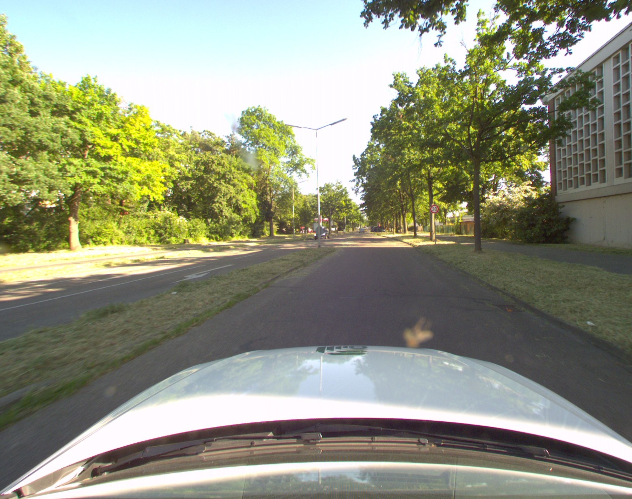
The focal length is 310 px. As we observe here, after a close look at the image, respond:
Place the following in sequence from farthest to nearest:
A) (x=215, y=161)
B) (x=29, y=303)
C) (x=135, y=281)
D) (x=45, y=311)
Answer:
(x=215, y=161), (x=135, y=281), (x=29, y=303), (x=45, y=311)

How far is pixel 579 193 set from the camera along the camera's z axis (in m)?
17.3

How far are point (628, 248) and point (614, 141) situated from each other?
5814mm

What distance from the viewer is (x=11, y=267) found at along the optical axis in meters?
17.0

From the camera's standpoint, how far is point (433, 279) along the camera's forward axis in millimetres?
9142

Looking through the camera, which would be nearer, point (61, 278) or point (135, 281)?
point (135, 281)

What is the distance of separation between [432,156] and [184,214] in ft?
119

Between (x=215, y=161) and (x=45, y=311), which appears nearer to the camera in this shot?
(x=45, y=311)

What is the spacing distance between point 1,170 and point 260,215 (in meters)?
38.0

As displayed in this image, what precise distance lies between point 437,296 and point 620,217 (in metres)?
14.9

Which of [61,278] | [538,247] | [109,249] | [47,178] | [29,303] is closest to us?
[29,303]

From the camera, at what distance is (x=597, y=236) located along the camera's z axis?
16295 millimetres

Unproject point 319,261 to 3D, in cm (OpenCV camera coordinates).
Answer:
(18, 53, 1424)

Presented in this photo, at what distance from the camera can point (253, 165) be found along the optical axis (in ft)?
157

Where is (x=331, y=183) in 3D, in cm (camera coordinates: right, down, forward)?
(396, -1632, 7733)

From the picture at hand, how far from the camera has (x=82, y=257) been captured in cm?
2120

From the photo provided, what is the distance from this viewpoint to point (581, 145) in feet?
56.4

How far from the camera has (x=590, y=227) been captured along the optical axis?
16.8 metres

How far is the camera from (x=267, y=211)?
55.4 m

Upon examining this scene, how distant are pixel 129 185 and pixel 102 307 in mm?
19406

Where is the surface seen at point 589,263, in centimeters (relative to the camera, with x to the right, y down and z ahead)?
(888, 44, 965)

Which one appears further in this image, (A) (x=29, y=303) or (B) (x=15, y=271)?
(B) (x=15, y=271)

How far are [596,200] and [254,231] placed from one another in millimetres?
45441
